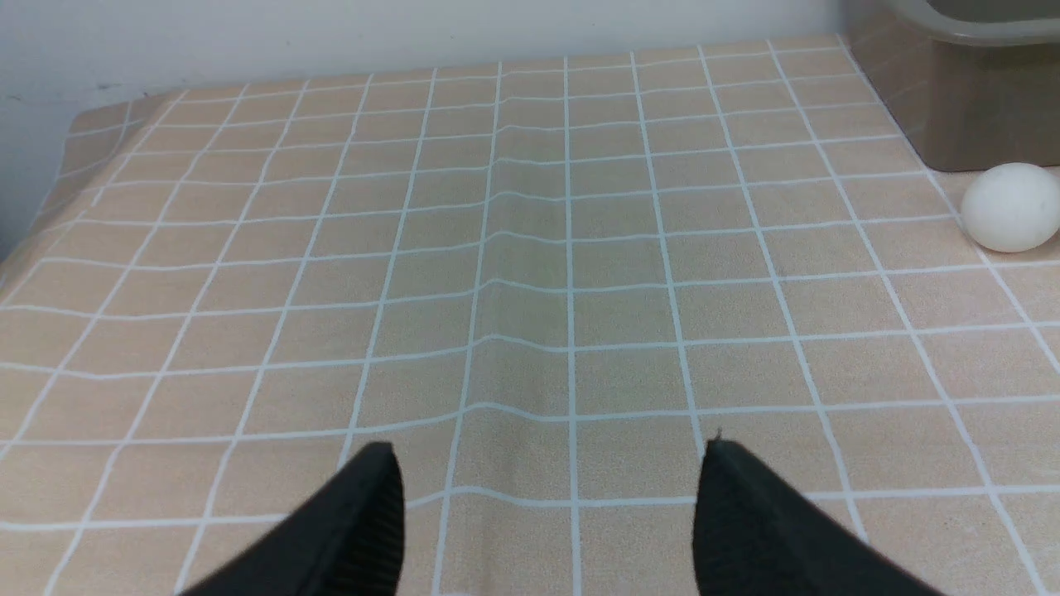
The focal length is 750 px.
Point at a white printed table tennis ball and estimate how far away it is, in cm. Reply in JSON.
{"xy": [1010, 208], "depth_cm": 32.8}
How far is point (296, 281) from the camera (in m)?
0.385
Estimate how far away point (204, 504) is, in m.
0.288
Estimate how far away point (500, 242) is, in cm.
39.2
